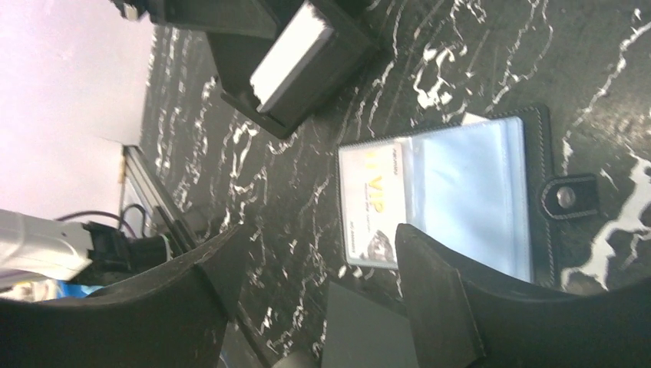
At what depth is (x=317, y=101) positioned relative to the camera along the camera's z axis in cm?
28.0

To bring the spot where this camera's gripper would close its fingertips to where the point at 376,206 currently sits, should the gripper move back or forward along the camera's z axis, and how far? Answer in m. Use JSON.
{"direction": "forward", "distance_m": 0.101}

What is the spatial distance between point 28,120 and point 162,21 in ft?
1.908

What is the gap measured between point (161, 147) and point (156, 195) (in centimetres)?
9.3

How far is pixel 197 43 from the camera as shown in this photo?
1.568 ft

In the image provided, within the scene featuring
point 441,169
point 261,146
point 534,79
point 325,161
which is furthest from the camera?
point 261,146

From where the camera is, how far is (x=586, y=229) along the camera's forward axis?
17.1 cm

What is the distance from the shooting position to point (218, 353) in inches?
4.26

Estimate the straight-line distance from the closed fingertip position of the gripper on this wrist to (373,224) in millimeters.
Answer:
110

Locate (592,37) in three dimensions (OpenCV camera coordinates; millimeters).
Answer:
(134, -75, 166)

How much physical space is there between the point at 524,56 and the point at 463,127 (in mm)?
50

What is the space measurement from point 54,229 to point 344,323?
1.303 feet

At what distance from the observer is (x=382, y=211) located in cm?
24.6

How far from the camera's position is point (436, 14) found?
0.224 meters

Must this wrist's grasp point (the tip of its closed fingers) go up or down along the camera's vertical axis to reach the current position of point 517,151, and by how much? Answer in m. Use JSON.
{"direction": "up", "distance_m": 0.039}

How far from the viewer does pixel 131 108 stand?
70.4 centimetres

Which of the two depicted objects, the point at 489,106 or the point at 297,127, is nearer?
the point at 489,106

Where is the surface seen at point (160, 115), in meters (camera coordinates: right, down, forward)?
(-0.297, -0.130, 0.595)

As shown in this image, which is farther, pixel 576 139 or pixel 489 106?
pixel 489 106

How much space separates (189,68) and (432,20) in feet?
1.316

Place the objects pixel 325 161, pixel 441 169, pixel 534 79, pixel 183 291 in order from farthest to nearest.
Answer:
pixel 325 161 > pixel 441 169 > pixel 534 79 > pixel 183 291

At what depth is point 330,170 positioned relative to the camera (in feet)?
0.982

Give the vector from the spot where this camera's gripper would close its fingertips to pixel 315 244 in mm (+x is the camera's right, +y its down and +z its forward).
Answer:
(-9, 35, 168)

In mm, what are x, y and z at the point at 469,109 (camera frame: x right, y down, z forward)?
(91, -50, 211)

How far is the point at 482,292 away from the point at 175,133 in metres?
0.567

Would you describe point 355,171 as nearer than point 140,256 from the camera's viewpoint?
Yes

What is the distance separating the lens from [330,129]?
0.976 feet
